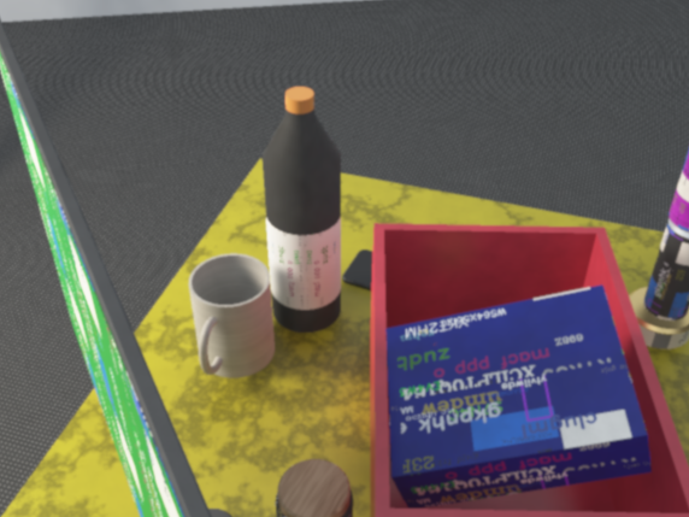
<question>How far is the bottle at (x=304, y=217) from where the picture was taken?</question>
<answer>~936 mm</answer>
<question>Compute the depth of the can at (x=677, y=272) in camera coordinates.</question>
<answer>~967 mm</answer>
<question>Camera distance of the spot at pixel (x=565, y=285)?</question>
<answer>~983 mm</answer>
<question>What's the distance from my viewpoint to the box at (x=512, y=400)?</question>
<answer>~714 mm</answer>
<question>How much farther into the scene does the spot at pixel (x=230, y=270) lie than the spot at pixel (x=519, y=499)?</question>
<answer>~140 mm</answer>
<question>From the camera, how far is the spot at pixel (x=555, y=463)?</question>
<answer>~683 mm</answer>
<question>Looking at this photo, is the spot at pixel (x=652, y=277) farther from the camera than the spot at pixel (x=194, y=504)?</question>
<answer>yes</answer>
